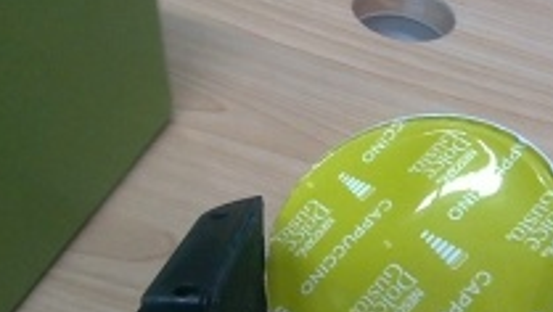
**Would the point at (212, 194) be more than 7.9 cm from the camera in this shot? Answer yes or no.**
yes

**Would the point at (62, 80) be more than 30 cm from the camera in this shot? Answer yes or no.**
no

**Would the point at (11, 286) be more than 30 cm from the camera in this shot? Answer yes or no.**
no

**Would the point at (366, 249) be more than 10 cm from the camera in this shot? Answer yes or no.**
no

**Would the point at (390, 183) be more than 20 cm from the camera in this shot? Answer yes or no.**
no

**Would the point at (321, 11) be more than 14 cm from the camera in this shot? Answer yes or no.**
yes

